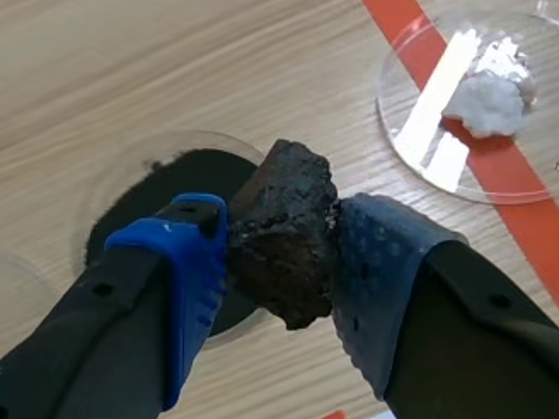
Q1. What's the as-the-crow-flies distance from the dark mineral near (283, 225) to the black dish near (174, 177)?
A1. 15.8 centimeters.

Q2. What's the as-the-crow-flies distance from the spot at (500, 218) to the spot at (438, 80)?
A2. 6.4 centimeters.

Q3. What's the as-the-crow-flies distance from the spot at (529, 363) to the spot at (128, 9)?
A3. 27.7 centimeters.

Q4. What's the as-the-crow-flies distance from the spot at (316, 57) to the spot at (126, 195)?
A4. 10.1 centimeters.

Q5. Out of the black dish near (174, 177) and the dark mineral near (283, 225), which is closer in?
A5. The dark mineral.

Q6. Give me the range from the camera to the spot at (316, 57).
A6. 29.3 centimeters.

